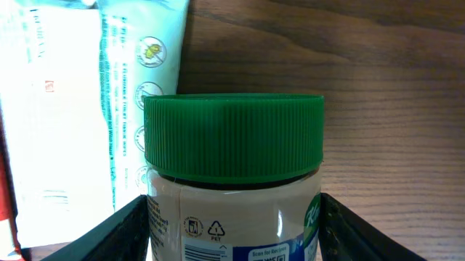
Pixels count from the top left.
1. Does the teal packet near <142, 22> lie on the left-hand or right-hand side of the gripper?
To line up with the teal packet near <142, 22>, the gripper must shift left.
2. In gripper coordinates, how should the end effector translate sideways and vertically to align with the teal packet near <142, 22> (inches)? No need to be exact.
Aligning the claw with the teal packet near <142, 22> in the end effector's frame takes 1 inch left and 3 inches up.
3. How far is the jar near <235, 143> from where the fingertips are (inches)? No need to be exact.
The gap between the jaw tips and the jar near <235, 143> is about 2 inches.
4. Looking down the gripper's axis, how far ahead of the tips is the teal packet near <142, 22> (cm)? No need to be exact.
The approach-axis offset between the TCP and the teal packet near <142, 22> is 4 centimeters.
